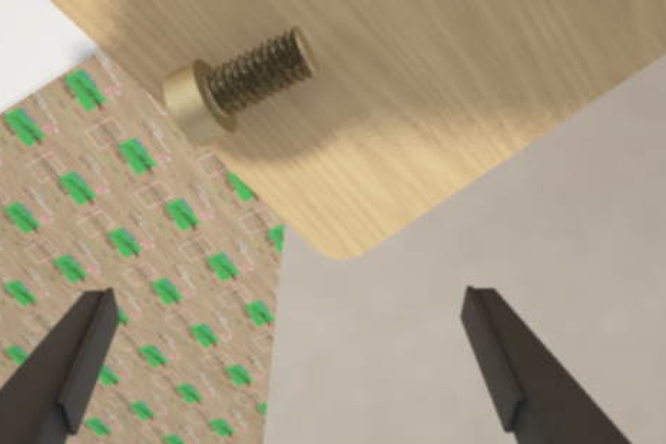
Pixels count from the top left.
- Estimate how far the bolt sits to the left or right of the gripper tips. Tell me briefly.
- About 2.0 centimeters to the left.
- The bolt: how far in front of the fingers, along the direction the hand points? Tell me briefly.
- Estimated 9.1 centimeters.
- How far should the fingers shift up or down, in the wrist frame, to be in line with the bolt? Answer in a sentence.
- You need 2.0 centimeters up.
